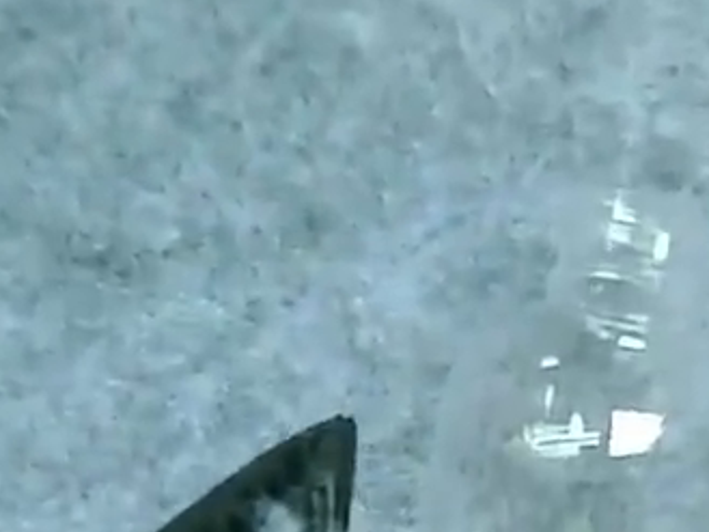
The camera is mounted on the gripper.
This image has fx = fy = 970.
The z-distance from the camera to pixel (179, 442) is 0.154 meters.
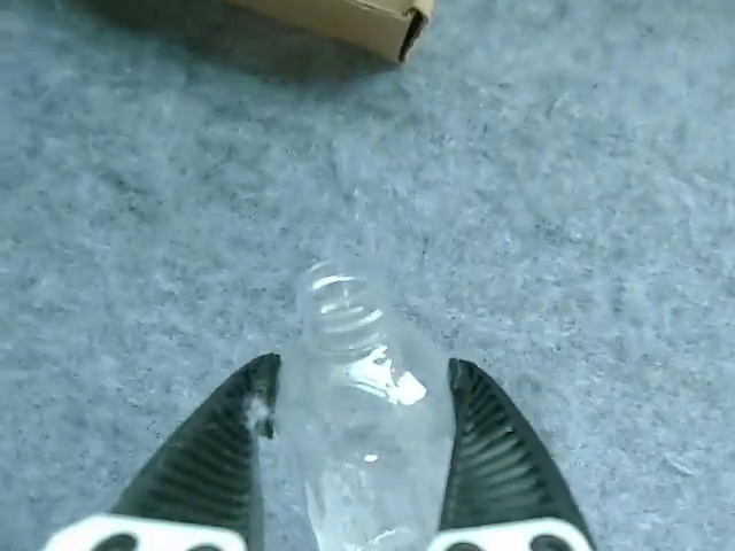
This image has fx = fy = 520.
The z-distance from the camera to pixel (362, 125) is 0.203 meters.
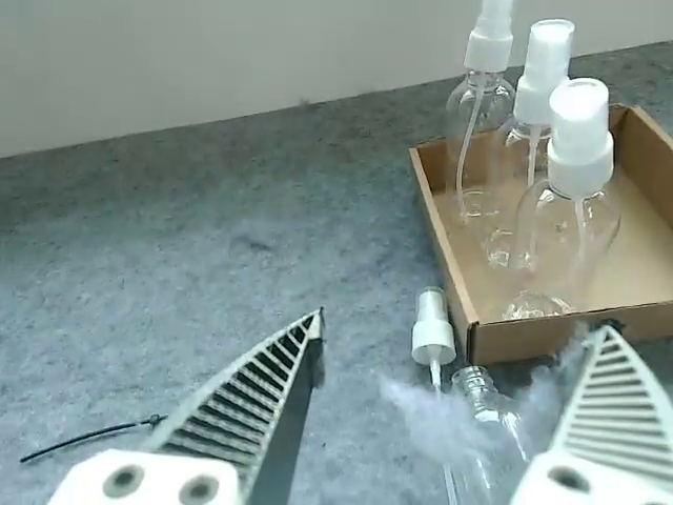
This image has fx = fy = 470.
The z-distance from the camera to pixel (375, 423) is 0.244 meters.
